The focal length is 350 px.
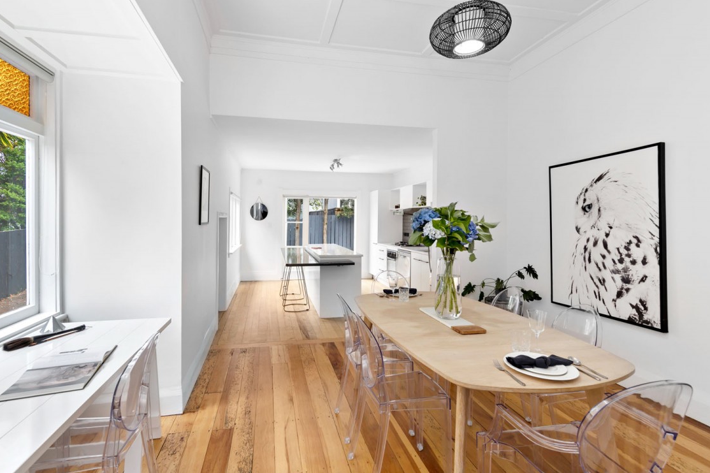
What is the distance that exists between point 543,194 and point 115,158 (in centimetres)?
368

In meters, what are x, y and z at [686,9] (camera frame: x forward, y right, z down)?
(2.37, 2.20, -1.50)

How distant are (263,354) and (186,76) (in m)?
2.48

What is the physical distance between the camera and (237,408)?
7.99ft

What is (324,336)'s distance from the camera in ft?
13.2

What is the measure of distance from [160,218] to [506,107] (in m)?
3.72

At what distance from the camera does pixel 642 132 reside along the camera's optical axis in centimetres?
264

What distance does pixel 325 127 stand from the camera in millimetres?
3904

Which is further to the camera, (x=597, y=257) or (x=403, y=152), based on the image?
(x=403, y=152)

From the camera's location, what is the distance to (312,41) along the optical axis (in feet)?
11.3

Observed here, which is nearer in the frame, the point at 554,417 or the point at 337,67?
the point at 554,417

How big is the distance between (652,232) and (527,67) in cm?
215

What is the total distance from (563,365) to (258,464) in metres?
1.59

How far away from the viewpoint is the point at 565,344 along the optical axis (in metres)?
1.71

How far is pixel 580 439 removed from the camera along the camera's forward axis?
3.51ft

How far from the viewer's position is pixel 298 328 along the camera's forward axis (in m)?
4.32

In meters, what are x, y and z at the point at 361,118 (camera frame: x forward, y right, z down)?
(3.72, 0.06, -1.23)

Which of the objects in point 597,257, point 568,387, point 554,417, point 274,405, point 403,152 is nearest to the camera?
point 568,387

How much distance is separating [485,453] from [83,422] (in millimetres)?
1643

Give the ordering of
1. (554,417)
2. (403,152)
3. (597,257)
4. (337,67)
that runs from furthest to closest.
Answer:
(403,152)
(337,67)
(597,257)
(554,417)

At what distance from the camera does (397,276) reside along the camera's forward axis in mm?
3398

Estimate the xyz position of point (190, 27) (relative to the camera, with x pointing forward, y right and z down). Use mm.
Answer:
(2498, -1154, -1464)

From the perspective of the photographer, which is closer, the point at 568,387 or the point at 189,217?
the point at 568,387
